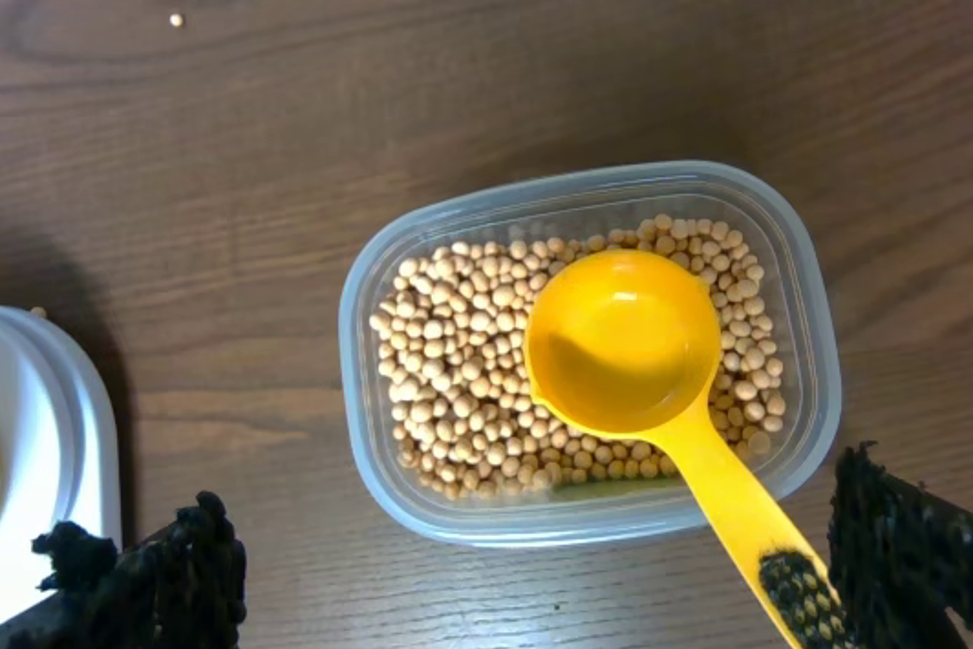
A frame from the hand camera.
To reach the yellow scoop, the hand has to go right.
Looking down the gripper's axis, the fingertips are behind the yellow scoop by 4.6 inches.
